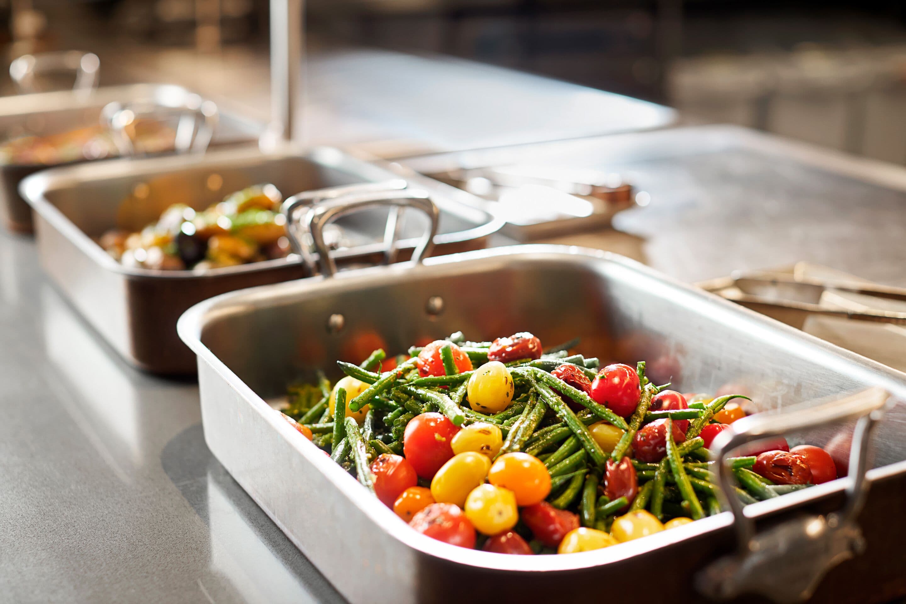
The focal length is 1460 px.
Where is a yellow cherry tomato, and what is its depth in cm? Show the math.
Pixel: (585, 540)
Endpoints: (560, 543), (619, 541)
Apparent span = sqrt((619 - 560)**2 + (543 - 541)**2) = 59 px
Real span ~ 2.6 cm
Depth = focal length * real span / apparent span = 1460 * 2.6 / 59 = 64.3 cm
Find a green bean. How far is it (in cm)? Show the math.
Pixel: (681, 474)
Endpoints: (667, 419), (698, 519)
Apparent span = sqrt((698 - 667)**2 + (519 - 419)**2) = 105 px
Real span ~ 5.0 cm
Depth = focal length * real span / apparent span = 1460 * 5.0 / 105 = 69.5 cm
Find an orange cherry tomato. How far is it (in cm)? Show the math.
Pixel: (521, 477)
Endpoints: (494, 462), (549, 493)
Apparent span = sqrt((549 - 494)**2 + (493 - 462)**2) = 63 px
Real span ~ 2.9 cm
Depth = focal length * real span / apparent span = 1460 * 2.9 / 63 = 67.2 cm
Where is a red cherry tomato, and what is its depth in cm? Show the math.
Pixel: (445, 524)
Endpoints: (415, 514), (474, 535)
Apparent span = sqrt((474 - 415)**2 + (535 - 514)**2) = 63 px
Real span ~ 2.8 cm
Depth = focal length * real span / apparent span = 1460 * 2.8 / 63 = 64.9 cm
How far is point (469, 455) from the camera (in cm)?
68.9
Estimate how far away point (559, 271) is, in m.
0.987
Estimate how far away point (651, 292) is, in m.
0.925
